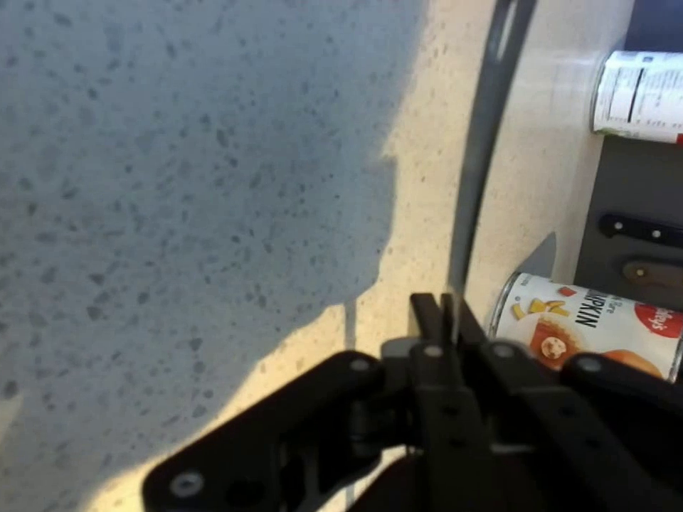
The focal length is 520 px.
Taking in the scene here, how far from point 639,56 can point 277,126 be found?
0.423 m

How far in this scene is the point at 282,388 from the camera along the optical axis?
4.13 inches

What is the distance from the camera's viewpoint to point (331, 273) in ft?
0.582

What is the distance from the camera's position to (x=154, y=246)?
0.115 metres

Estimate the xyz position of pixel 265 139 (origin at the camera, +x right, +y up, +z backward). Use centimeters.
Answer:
(-2.0, 3.0, -13.6)

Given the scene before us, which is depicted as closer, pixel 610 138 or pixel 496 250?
pixel 496 250

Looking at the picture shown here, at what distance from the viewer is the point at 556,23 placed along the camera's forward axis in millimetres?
315

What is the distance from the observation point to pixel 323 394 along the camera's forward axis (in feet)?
0.368

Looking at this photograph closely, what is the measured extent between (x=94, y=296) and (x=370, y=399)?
0.212ft

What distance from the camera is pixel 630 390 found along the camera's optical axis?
11.2cm

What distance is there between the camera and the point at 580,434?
0.088 metres

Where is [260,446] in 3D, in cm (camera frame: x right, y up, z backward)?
(-1.5, -3.4, -9.3)

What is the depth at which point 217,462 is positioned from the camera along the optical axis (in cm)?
8.6

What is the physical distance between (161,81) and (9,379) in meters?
0.065

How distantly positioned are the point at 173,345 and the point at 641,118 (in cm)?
44.6

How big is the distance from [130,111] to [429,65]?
0.421ft

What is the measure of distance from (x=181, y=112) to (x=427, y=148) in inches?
4.86

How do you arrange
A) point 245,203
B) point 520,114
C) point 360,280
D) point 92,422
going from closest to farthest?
1. point 92,422
2. point 245,203
3. point 360,280
4. point 520,114

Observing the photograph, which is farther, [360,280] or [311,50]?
[360,280]

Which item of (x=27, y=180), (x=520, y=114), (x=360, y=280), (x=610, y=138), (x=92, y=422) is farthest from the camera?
(x=610, y=138)

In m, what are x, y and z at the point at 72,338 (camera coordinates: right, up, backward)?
(-0.054, -0.017, -0.104)

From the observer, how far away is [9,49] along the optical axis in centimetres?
8.3

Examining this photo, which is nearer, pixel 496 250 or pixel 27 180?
pixel 27 180
